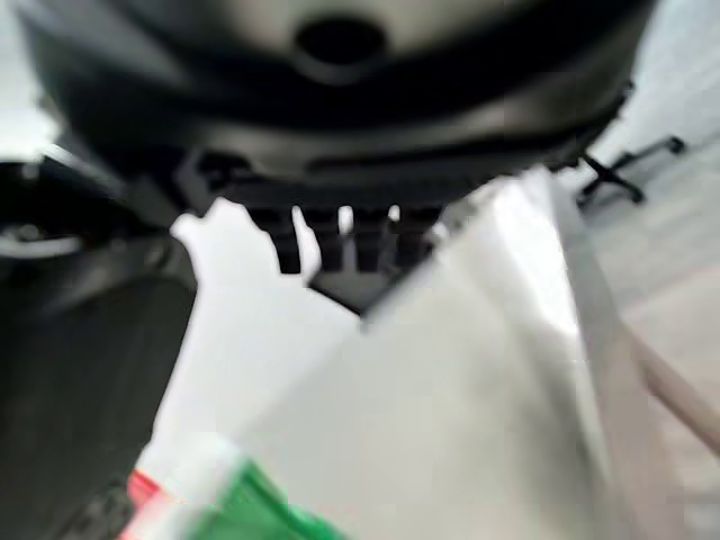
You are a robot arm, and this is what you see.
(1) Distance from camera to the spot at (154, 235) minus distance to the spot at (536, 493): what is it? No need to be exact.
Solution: -4 centimetres.
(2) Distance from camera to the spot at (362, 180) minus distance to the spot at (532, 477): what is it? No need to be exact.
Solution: -4 centimetres.
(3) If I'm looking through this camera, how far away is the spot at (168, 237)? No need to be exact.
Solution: 7 centimetres.
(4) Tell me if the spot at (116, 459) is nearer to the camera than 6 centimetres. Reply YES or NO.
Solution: NO.
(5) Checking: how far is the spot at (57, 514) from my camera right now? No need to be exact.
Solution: 8 centimetres.
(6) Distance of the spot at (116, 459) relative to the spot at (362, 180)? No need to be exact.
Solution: 10 centimetres.
